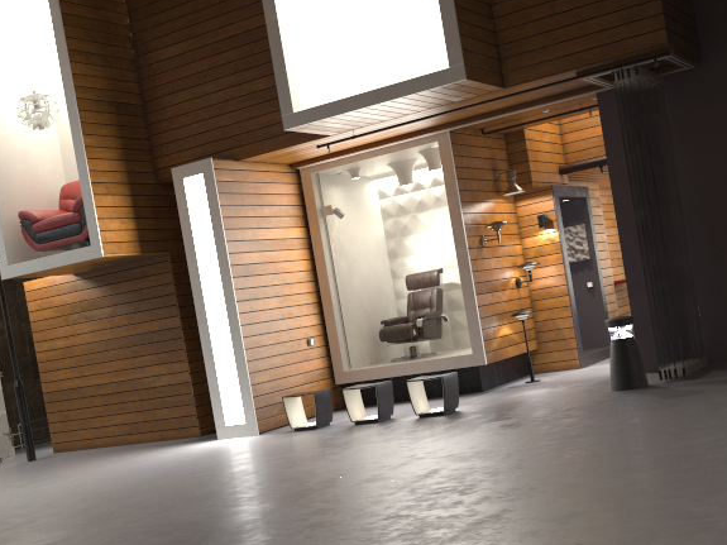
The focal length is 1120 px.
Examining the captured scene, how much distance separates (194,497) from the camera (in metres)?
8.06

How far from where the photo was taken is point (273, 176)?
43.8ft

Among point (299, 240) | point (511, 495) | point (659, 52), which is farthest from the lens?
point (299, 240)

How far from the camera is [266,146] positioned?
12.5 m

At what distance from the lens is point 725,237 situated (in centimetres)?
1161

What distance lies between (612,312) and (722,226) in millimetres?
5694

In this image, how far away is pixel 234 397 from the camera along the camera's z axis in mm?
12332

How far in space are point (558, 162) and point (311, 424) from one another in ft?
18.1

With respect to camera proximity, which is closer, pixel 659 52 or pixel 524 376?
pixel 659 52

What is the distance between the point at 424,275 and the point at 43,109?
5.20 meters

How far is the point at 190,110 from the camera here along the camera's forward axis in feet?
42.7

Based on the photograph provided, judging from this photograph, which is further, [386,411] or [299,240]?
[299,240]

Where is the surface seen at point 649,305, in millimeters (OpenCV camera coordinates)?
(2727, 320, 10821)

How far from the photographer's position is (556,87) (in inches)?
460

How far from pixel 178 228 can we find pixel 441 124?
3.39 m

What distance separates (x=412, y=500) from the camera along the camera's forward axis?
21.2 ft

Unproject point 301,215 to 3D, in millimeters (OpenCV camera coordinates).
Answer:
(-759, -690, 13759)

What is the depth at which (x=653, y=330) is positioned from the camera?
426 inches

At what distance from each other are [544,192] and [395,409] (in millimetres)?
3493

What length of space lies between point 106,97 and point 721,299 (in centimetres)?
705

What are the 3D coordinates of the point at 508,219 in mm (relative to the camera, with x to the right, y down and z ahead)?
(1800, -650, 14073)

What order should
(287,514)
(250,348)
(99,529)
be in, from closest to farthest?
(287,514), (99,529), (250,348)

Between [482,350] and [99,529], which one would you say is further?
[482,350]
